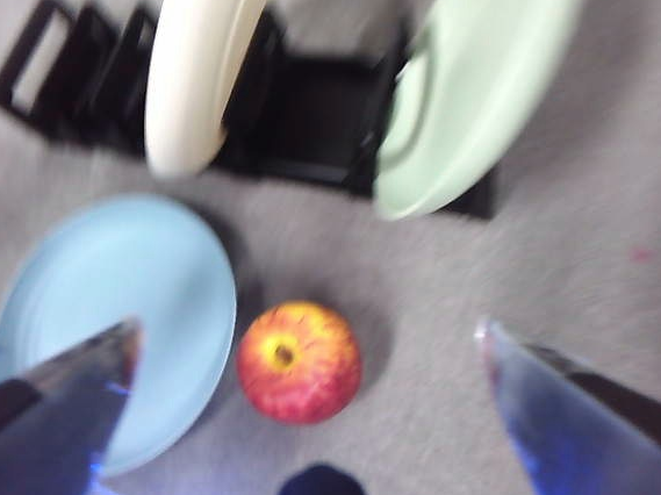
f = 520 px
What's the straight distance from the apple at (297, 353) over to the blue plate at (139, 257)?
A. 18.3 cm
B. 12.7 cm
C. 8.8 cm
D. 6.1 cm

A. 18.3 cm

